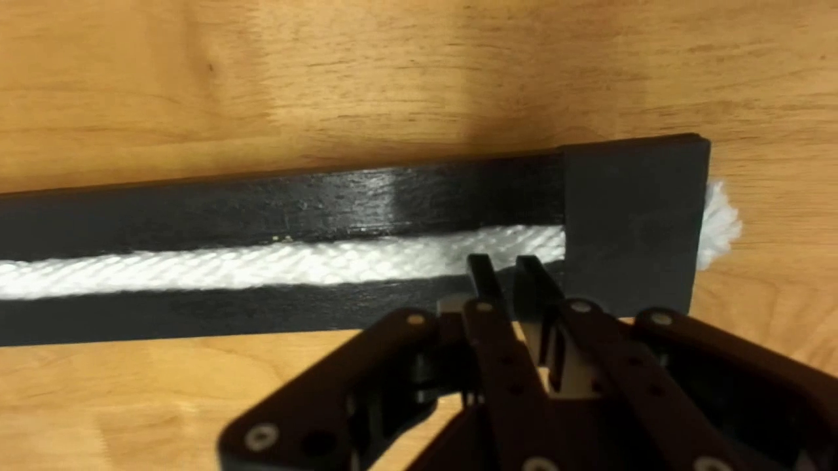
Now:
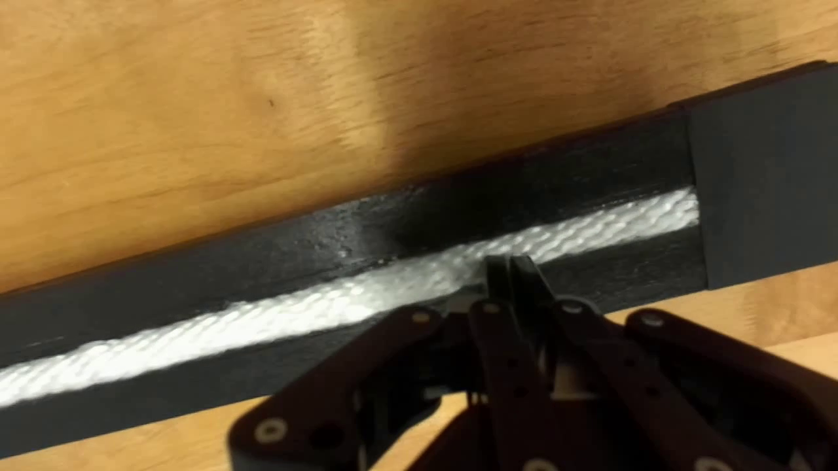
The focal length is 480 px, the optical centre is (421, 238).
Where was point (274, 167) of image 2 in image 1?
[204, 127]
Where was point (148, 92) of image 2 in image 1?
[102, 35]
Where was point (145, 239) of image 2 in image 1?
[75, 170]
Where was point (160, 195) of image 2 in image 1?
[95, 132]
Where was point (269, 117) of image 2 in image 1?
[207, 80]
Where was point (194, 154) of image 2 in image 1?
[133, 100]
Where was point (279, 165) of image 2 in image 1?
[208, 126]
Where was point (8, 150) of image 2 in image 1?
out of view
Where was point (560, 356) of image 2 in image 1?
on the gripper
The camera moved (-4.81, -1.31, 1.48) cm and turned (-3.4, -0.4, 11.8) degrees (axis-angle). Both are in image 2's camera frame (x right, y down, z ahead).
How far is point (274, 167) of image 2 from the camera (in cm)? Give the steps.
Same point in image 1: (204, 127)
Lens distortion: small
Without the rotation = (204, 127) rotated by (3.4, 0.4, -11.8) degrees = (184, 144)
Disparity in x = 184 - 274 = -90 px
Pixels from centre = 184 - 421 = -237 px
Depth = (focal length * move right - pixels from centre * move ahead) / disparity = (480 * (-4.81) - (-237) * 1.48) / (-90) = (-2308.8 - (-350.76)) / (-90) = -1958.04 / (-90) = 21.8 cm
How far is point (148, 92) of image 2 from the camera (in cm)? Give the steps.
Same point in image 1: (102, 35)
Lens distortion: small
Without the rotation = (102, 35) rotated by (3.4, 0.4, -11.8) degrees = (61, 73)
Disparity in x = 61 - 148 = -87 px
Pixels from centre = 61 - 421 = -360 px
Depth = (focal length * move right - pixels from centre * move ahead) / disparity = (480 * (-4.81) - (-360) * 1.48) / (-87) = (-2308.8 - (-532.8)) / (-87) = -1776 / (-87) = 20.4 cm
